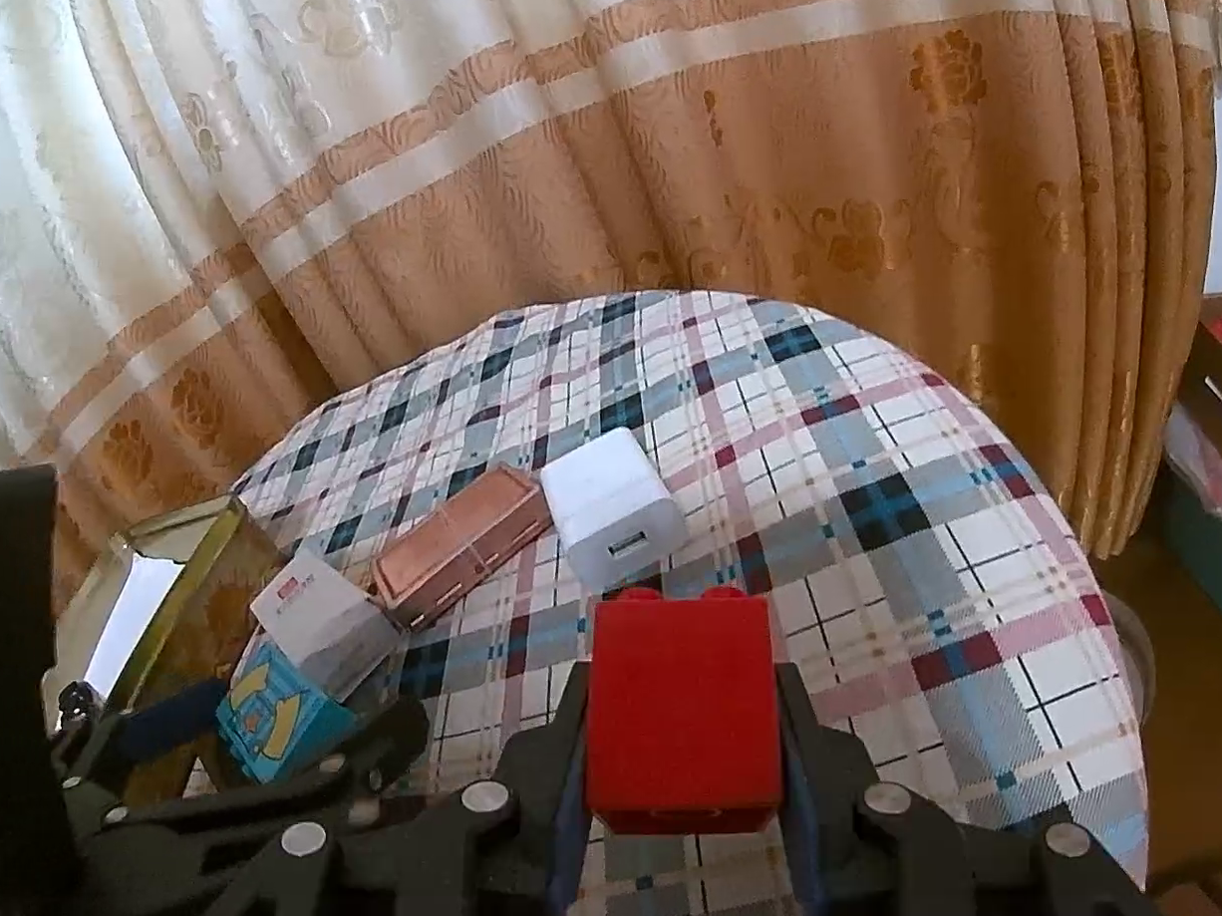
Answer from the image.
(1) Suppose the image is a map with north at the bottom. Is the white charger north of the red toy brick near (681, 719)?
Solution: no
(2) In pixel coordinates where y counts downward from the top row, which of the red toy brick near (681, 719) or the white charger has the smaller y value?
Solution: the white charger
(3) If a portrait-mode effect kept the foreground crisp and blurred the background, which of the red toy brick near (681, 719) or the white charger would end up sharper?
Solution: the red toy brick
